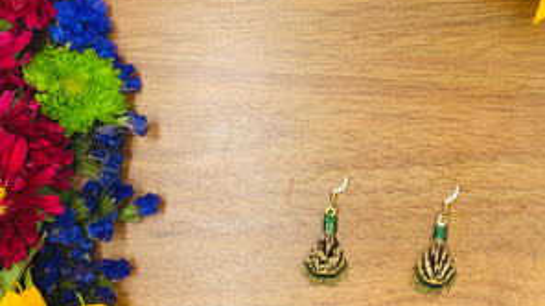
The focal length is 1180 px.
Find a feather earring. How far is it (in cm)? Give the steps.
Location: (328, 247)
Edge pixels: (321, 284), (345, 174)
Size in pixels = √((345 − 321)² + (284 − 174)²) = 113 px
True size ≈ 4.4 cm
Distance from the camera = focal length × true size ÷ size in pixels = 1180 × 4.4 ÷ 113 = 45.9 cm
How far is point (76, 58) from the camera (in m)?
0.441
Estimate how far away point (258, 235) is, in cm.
45.8
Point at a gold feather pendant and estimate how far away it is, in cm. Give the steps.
Location: (435, 262)
Edge pixels: (431, 290), (444, 212)
Size in pixels = √((444 − 431)² + (290 − 212)²) = 79 px
True size ≈ 3.0 cm
Distance from the camera = focal length × true size ÷ size in pixels = 1180 × 3.0 ÷ 79 = 44.8 cm
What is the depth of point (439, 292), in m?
0.457
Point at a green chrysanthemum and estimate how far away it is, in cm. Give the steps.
Location: (76, 87)
Edge pixels: (26, 65), (124, 111)
Size in pixels = √((124 − 26)² + (111 − 65)²) = 108 px
True size ≈ 4.0 cm
Distance from the camera = focal length × true size ÷ size in pixels = 1180 × 4.0 ÷ 108 = 43.7 cm
